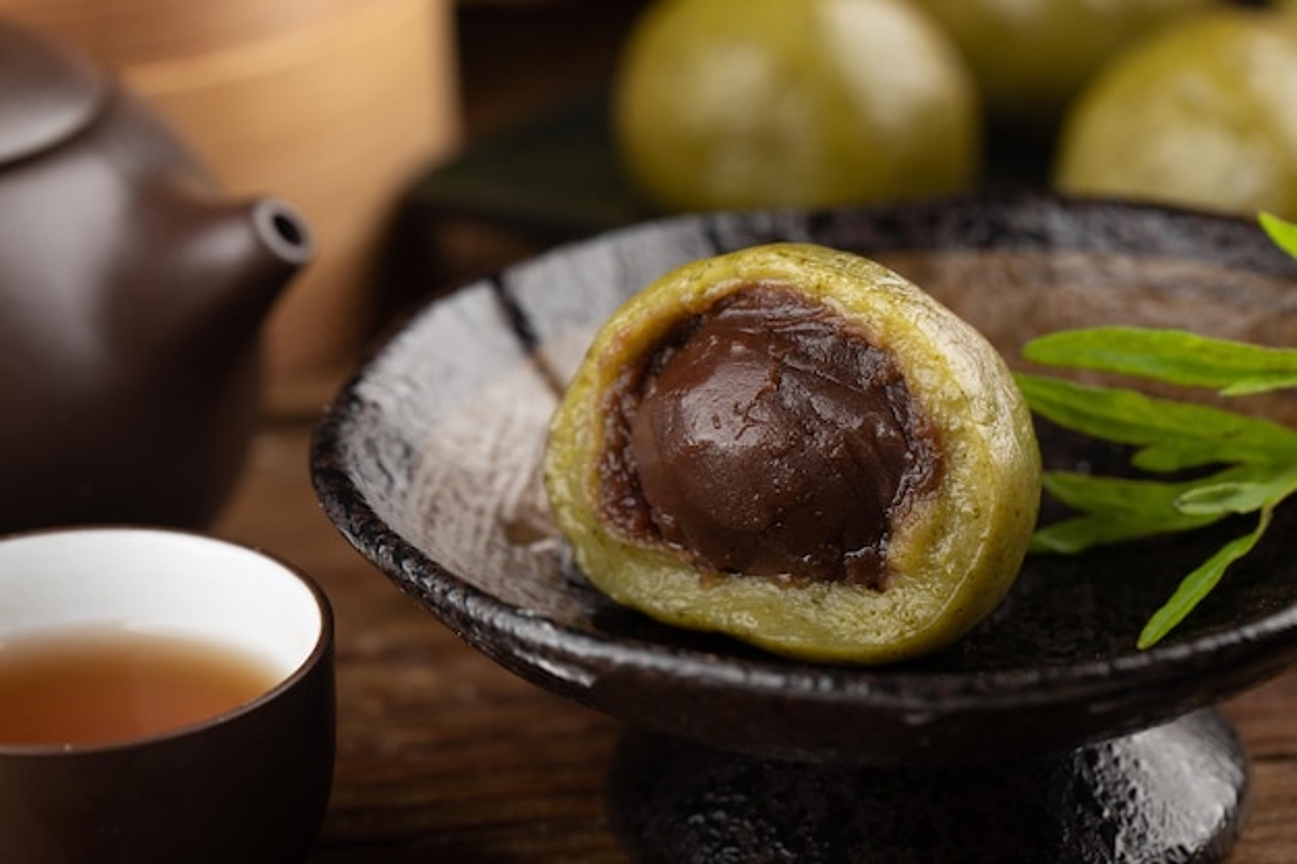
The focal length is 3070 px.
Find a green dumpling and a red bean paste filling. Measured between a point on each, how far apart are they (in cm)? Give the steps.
Green dumpling: at (794, 458), depth ≈ 36.5 cm
Red bean paste filling: at (767, 444), depth ≈ 36.5 cm
Difference across the image ≈ 0.4 cm
Depth difference = 36.5 − 36.5 = 0.0 cm
Distance = √(difference across the image² + depth difference²) = √(0.4² + 0.0²) = 0.4 cm
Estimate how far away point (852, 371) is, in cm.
36.6
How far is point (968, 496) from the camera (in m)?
0.360
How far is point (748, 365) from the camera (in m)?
0.368
